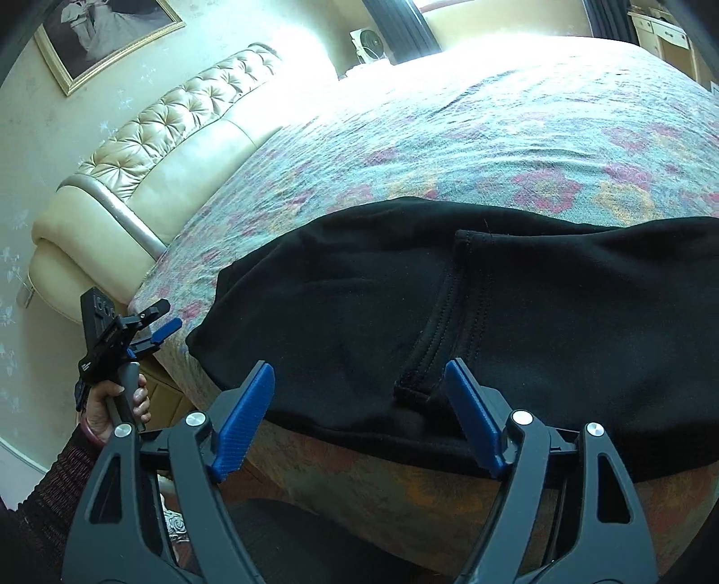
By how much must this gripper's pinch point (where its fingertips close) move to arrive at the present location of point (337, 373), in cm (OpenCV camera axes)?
(-1.8, 2.3, 6.9)

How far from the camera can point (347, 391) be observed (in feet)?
0.60

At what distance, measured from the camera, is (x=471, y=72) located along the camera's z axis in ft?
1.83

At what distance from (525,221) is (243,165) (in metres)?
1.11

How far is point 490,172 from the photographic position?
274 mm

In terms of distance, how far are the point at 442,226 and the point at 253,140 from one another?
1190 mm

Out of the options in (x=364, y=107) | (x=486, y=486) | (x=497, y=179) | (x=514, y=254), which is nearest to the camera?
(x=486, y=486)

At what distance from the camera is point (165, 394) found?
805mm

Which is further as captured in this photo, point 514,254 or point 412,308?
point 412,308

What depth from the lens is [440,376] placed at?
0.15m

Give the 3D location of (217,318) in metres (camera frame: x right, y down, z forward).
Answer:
(-0.174, 0.031, 0.302)

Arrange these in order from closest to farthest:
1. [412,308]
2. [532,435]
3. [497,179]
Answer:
[532,435]
[412,308]
[497,179]

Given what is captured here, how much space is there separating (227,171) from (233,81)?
578 millimetres

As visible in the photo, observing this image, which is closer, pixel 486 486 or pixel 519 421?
pixel 519 421

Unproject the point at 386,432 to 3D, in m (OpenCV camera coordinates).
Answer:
(0.015, 0.082, 0.147)

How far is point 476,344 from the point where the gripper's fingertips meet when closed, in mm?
75

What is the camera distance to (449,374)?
110mm

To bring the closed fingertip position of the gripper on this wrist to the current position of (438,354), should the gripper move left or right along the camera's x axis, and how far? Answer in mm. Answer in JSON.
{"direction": "right", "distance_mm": 46}

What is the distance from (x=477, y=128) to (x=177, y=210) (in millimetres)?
1003

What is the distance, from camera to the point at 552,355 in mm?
125

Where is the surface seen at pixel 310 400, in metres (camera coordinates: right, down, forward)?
(-0.037, 0.080, 0.190)

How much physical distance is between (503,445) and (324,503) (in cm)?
18.1

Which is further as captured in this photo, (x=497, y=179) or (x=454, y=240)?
(x=497, y=179)

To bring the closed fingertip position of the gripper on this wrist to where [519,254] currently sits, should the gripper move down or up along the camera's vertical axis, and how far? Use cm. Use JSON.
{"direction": "up", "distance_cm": 6.3}

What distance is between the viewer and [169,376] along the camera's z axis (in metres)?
0.83

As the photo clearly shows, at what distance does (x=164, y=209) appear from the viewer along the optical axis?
2.639ft

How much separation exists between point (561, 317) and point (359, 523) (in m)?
0.20
